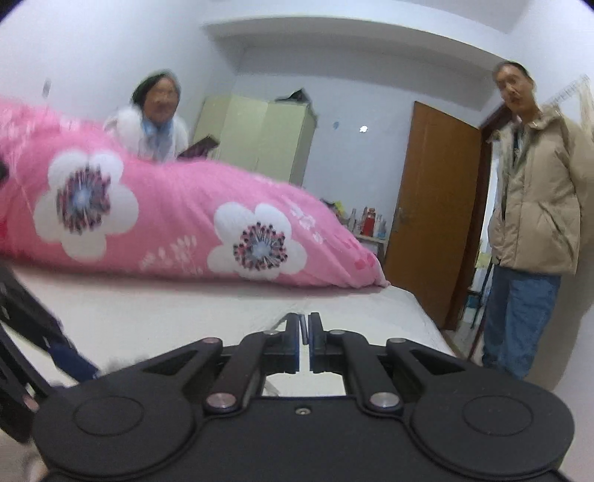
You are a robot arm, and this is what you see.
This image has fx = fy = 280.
* **the spot at (131, 248) depth:** 477 millimeters
* **the spot at (330, 118) distance to camera:** 2433 millimeters
* **3D distance between the spot at (316, 86) and the spot at (131, 248):** 2634 millimeters
* **3D dist the spot at (320, 81) to the spot at (330, 118):** 458 millimeters
* **the spot at (320, 81) camera depth:** 2415 millimeters
* **range to the spot at (503, 363):** 750 millimeters
* **closest to lens, the spot at (95, 286) or the spot at (316, 86):** The spot at (95, 286)
* **the spot at (150, 245) camera range:** 494 millimeters
